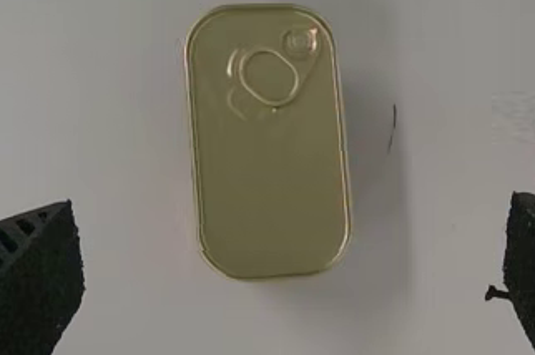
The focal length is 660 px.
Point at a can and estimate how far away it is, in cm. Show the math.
Pixel: (271, 181)
Opposite edges: (257, 5), (278, 276)
Span in the image = sqrt((278 - 257)**2 + (276 - 5)**2) = 272 px
Real span ~ 10.2 cm
Depth = focal length * real span / span in the image = 660 * 10.2 / 272 = 24.7 cm
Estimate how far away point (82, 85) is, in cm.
28.1
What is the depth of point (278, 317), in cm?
29.0
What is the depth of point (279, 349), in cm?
28.9
